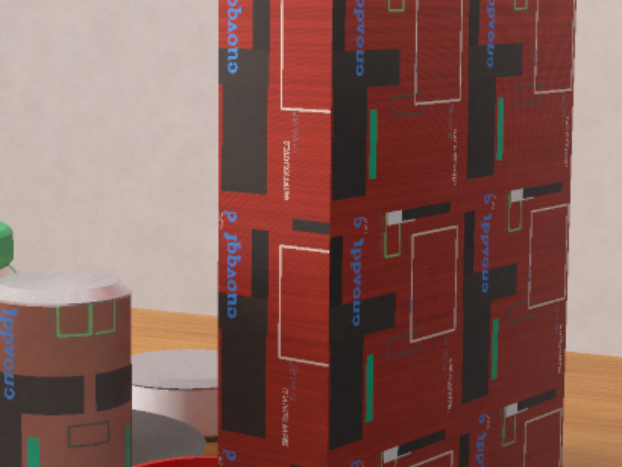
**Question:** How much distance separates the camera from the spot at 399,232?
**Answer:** I'd estimate 0.677 metres.

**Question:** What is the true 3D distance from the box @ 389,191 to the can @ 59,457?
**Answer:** They're about 0.160 metres apart.

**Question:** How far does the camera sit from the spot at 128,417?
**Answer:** It's about 0.640 metres away.

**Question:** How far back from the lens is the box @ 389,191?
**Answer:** I'd estimate 0.668 metres.

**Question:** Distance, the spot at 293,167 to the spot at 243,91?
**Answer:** 0.036 metres or so.

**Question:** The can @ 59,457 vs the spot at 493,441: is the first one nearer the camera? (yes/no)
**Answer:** yes

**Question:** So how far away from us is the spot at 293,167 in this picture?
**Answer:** The camera is 0.646 metres from the spot at 293,167.

